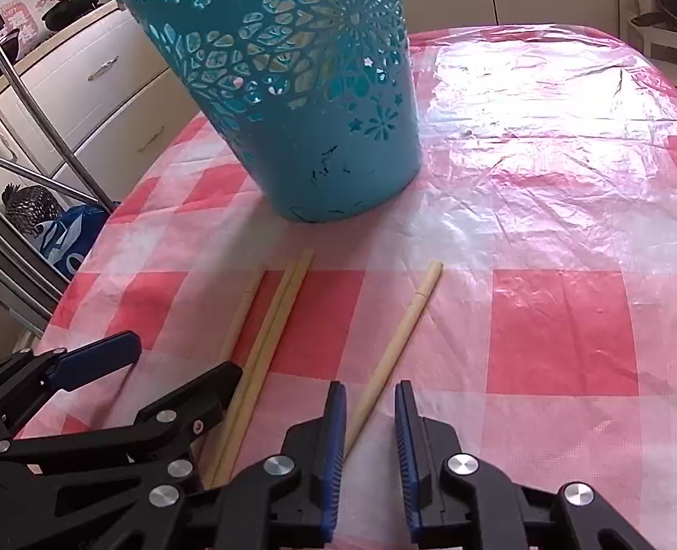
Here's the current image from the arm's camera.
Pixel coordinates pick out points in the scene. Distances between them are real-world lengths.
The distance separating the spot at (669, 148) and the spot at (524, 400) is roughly 0.184 m.
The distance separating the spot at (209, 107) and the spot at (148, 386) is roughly 0.141 m.
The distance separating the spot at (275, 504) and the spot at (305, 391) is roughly 0.073 m.
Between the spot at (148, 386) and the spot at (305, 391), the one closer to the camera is the spot at (305, 391).
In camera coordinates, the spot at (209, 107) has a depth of 0.156 m.
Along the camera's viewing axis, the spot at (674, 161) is 0.141 m out.
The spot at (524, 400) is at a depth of 0.108 m.
